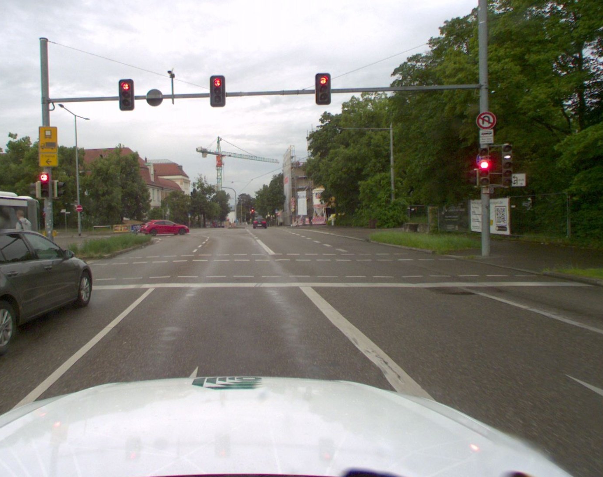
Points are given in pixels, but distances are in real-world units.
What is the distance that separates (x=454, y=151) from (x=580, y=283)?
51.0ft

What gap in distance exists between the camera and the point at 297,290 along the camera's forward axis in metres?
8.63

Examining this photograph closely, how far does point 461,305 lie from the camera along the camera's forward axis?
765 centimetres

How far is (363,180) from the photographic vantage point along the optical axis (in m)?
47.8

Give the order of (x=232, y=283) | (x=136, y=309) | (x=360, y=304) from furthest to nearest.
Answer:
(x=232, y=283) → (x=360, y=304) → (x=136, y=309)

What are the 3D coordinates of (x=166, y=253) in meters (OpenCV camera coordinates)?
(-5.77, 0.63, 17.28)

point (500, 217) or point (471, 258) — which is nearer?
point (471, 258)

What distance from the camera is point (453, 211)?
90.5 feet

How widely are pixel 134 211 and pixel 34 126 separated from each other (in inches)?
2241

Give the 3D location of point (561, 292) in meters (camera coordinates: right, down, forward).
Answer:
(4.74, 0.97, 9.17)

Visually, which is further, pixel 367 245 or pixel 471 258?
pixel 367 245

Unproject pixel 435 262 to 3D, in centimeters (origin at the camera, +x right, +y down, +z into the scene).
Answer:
(397, 70, 1434)

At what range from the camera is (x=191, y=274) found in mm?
10599

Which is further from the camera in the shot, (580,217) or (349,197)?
(349,197)

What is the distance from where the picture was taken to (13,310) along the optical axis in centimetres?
464

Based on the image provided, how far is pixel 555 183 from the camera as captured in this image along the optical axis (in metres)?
19.9

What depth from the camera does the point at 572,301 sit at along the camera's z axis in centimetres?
825

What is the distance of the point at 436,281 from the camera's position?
33.7 feet

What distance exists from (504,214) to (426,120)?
5.90 metres

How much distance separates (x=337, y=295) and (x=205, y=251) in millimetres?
10387

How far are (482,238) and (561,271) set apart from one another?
11565 mm

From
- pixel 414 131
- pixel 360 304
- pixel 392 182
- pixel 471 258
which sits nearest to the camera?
pixel 360 304

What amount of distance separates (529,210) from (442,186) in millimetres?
4897
